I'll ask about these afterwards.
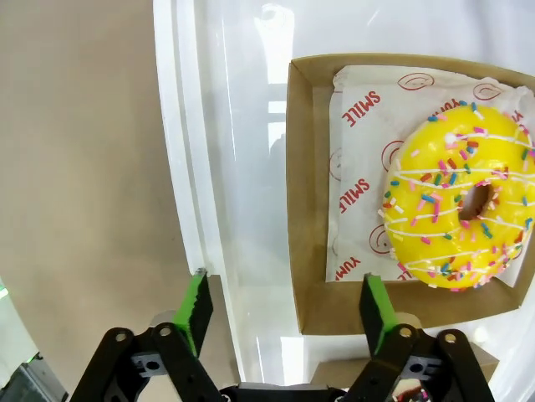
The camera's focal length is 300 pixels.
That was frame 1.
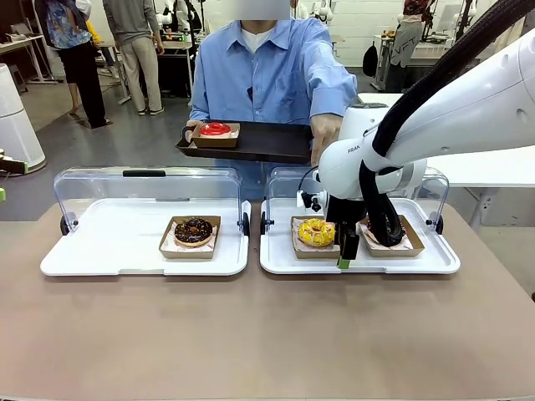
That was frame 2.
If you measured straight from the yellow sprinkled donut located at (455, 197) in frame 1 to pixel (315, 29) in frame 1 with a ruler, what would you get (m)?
Approx. 0.098 m
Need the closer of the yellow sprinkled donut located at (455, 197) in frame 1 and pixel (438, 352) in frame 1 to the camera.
Pixel (438, 352) in frame 1
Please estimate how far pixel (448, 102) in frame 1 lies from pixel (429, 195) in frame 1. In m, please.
Approx. 0.050 m
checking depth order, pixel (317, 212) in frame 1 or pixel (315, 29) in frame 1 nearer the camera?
Pixel (315, 29) in frame 1
